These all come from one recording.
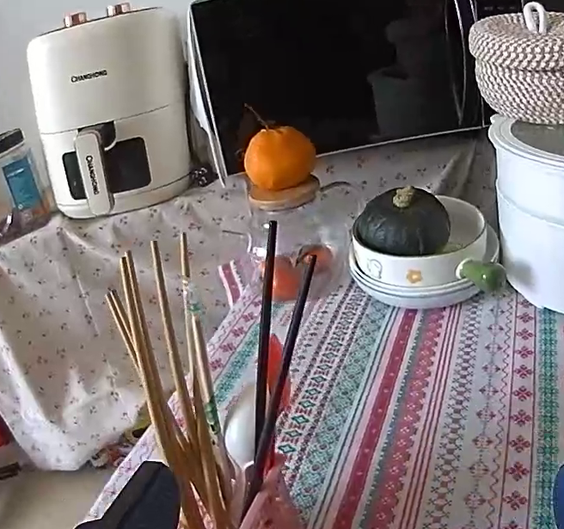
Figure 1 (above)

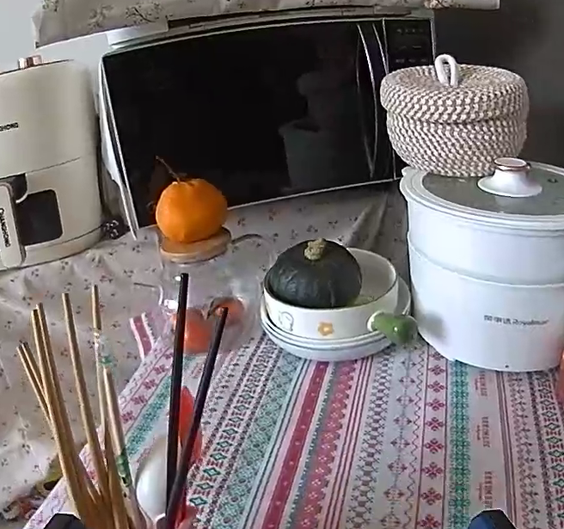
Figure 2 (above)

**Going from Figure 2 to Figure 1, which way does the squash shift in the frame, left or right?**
right

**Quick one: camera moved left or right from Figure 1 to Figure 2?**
right

